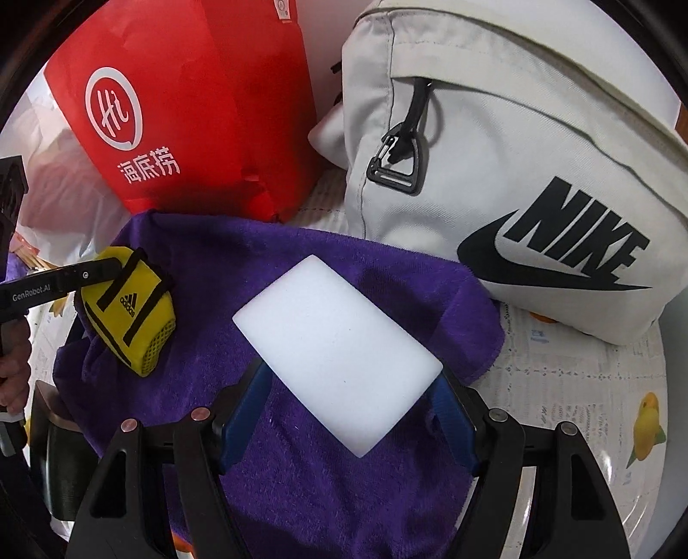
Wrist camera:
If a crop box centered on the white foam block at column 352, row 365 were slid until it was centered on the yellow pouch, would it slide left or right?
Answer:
left
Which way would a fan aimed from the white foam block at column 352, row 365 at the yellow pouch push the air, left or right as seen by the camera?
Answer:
left
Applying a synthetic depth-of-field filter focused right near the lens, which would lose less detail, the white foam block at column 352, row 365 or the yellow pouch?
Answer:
the white foam block
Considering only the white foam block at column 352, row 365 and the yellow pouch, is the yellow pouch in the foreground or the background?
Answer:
the background
